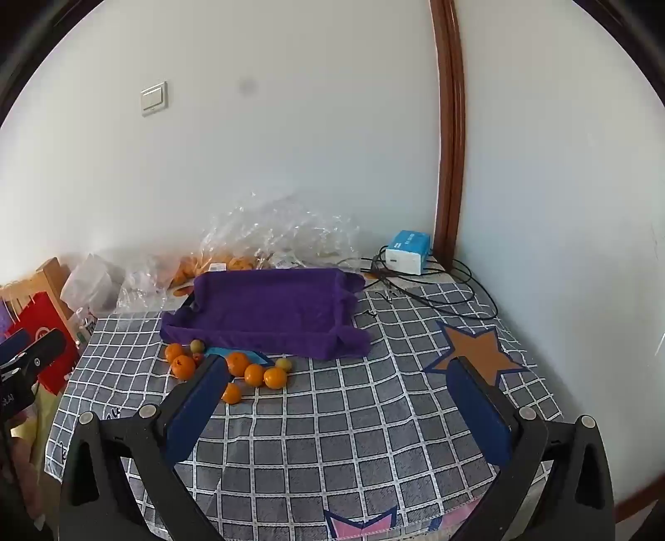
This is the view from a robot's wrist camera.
Would you say the spot at pixel x=222, y=436 lies more than 540 mm from where the camera is?
Answer: No
Would you say the spot at pixel x=303, y=490 lies more than 500 mm from where the camera is?
Answer: No
Would you say the spot at pixel x=447, y=398 lies more than 500 mm from where the camera is?
Answer: No
Would you say the spot at pixel x=164, y=100 lies more than 200 mm from where the camera is?
Answer: Yes
